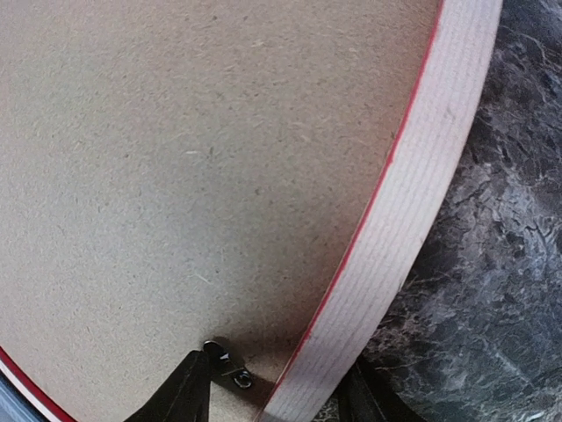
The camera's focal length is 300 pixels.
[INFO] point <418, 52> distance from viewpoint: 7 cm
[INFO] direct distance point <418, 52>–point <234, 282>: 9 cm
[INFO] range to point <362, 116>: 8 cm
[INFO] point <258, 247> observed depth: 9 cm
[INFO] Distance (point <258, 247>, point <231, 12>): 7 cm
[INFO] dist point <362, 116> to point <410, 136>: 2 cm
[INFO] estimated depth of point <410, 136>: 6 cm
